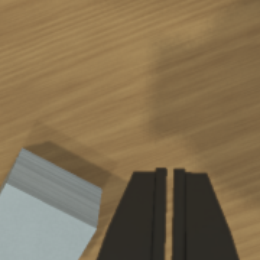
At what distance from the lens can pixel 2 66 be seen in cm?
20.7

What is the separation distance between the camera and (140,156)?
0.215 m

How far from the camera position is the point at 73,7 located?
0.201 m

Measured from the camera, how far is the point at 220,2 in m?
0.200

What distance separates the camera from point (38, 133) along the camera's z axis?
21.3cm

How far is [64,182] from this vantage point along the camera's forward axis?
0.208m

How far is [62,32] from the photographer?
0.668 ft
